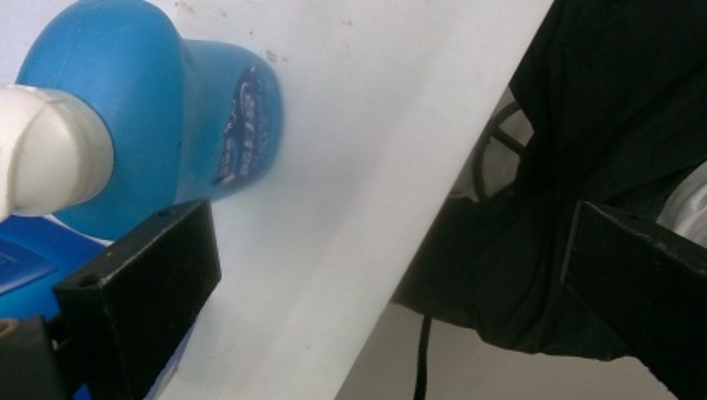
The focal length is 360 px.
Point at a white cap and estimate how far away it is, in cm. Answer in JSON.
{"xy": [45, 154], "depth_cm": 8.7}
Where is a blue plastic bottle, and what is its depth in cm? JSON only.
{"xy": [174, 125], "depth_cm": 12.0}
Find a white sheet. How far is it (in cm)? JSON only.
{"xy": [359, 150], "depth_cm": 27.5}
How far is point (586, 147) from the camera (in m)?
0.367
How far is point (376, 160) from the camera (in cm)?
27.6
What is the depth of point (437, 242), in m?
0.439
